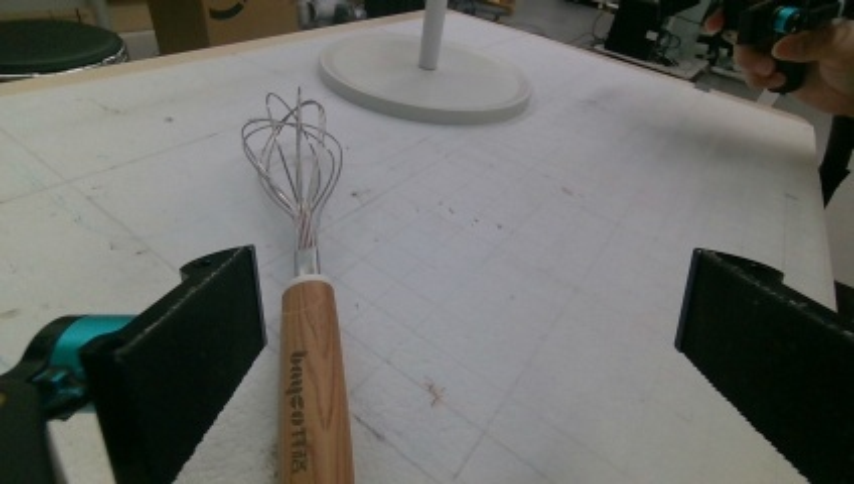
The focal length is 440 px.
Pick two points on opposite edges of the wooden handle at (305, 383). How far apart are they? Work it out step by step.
Physical size ≈ 2.0 cm
Opposite edges: (281, 385), (343, 380)
Size in the image = sqrt((343 - 281)^2 + (385 - 380)^2) = 62 px
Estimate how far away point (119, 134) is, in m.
0.284
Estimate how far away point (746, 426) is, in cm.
18.0
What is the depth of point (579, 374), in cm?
18.9
